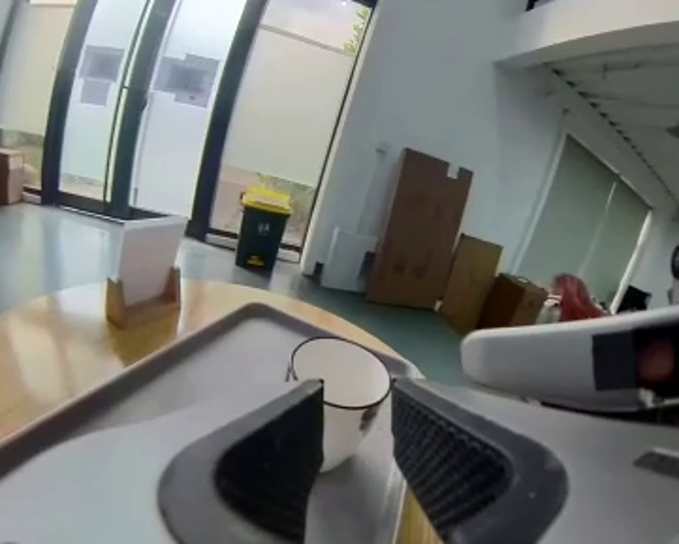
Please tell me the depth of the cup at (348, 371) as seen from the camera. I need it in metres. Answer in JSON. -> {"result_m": 0.219}
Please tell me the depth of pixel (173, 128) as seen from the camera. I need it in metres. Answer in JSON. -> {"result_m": 2.026}
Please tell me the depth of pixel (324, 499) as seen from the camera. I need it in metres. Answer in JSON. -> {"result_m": 0.192}
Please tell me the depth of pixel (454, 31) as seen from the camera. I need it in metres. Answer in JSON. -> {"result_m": 1.820}
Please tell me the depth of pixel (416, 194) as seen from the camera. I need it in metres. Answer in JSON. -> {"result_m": 2.090}
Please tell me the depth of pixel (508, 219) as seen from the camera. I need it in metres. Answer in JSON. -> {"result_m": 2.651}
